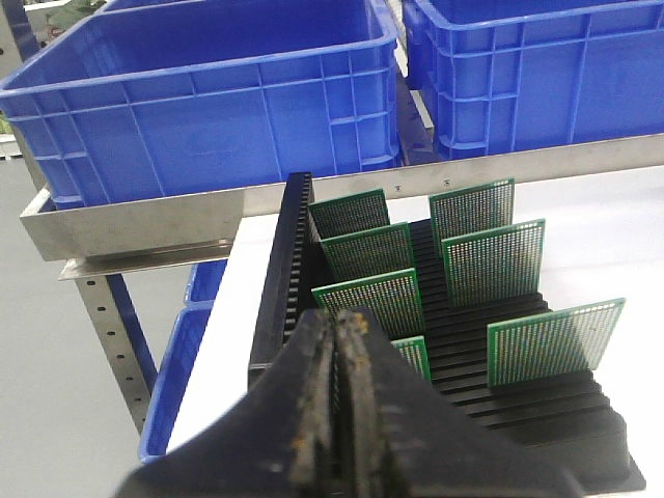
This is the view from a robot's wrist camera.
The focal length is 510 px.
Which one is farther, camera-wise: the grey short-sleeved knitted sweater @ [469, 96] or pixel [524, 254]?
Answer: not in view
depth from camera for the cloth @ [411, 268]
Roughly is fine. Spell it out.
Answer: not in frame
How far back from the lens is the black slotted rack @ [519, 398]? Roughly is fine. Spell it out.
Answer: twenty-eight centimetres
